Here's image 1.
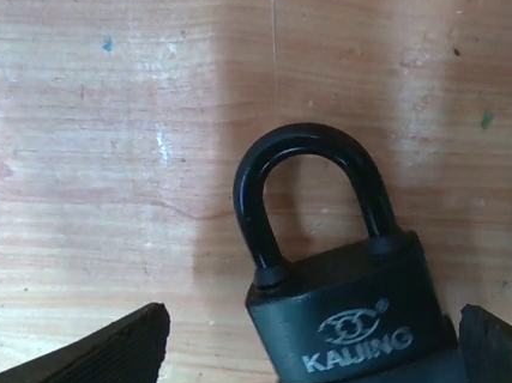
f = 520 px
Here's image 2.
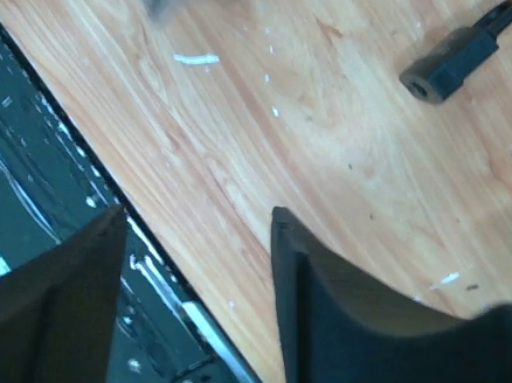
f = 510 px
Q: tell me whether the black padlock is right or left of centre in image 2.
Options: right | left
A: right
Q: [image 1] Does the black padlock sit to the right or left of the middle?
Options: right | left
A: right
